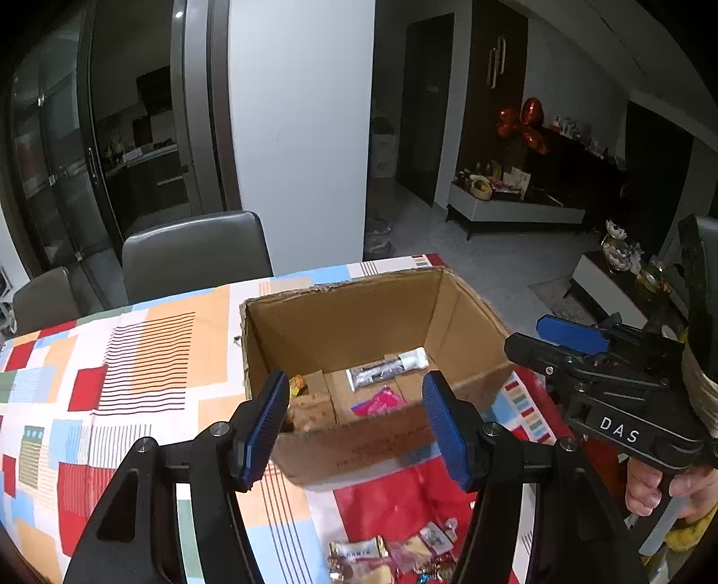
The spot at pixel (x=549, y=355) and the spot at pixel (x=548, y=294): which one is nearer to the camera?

spot at pixel (x=549, y=355)

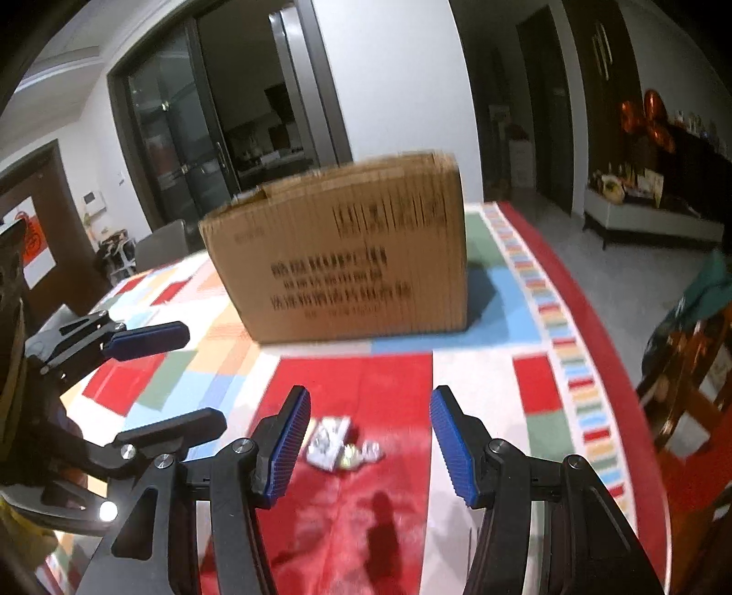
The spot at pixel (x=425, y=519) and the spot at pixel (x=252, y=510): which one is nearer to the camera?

spot at pixel (x=252, y=510)

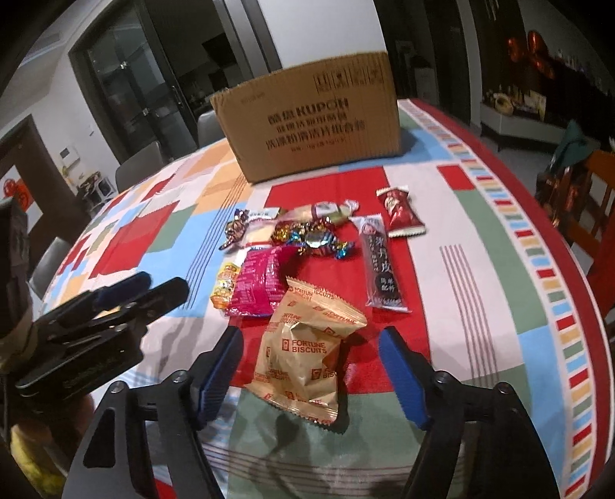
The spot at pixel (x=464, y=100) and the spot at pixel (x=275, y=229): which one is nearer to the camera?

spot at pixel (x=275, y=229)

